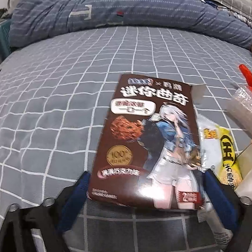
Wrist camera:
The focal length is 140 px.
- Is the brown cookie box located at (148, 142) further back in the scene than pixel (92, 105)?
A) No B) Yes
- A
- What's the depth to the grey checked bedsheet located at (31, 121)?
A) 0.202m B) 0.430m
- A
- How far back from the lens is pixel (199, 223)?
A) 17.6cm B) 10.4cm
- B
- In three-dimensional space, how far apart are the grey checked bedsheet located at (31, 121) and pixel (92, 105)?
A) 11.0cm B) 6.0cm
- A
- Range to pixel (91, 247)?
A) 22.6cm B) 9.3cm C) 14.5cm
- B
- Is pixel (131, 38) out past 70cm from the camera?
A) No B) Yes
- A
